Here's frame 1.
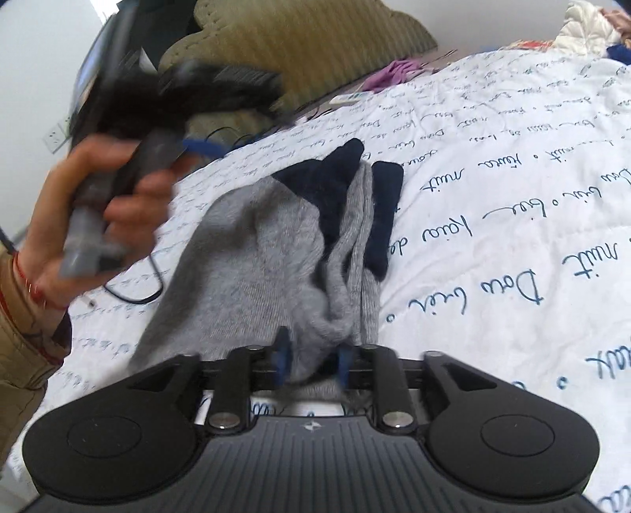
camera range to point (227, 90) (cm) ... 16.5
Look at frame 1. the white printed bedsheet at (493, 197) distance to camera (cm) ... 19.5
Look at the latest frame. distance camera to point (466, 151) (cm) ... 25.5
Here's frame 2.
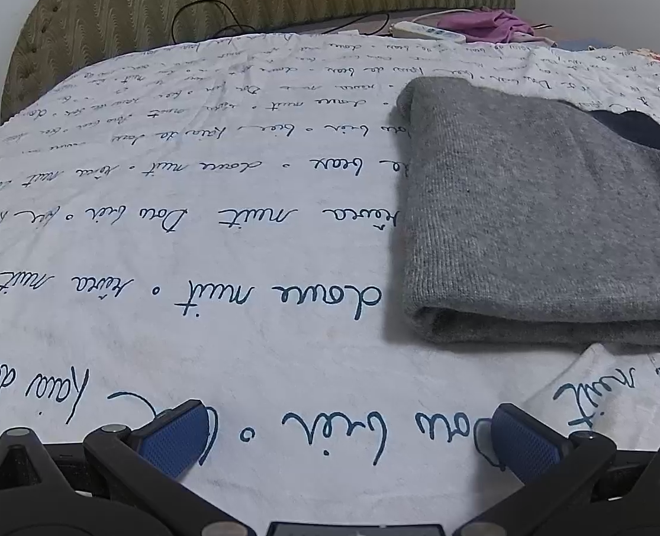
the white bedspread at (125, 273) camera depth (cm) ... 21.4
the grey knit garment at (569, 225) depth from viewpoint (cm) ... 20.2
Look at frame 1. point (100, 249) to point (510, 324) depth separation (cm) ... 3.3
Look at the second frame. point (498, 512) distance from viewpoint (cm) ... 6.0
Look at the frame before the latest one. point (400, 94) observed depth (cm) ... 52.0
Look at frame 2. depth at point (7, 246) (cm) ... 24.4
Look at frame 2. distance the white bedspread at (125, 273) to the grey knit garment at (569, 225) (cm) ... 23.0
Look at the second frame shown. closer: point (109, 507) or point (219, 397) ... point (109, 507)
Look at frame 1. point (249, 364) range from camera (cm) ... 8.6
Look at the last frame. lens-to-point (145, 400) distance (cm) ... 15.3
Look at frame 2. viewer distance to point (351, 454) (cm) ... 13.4
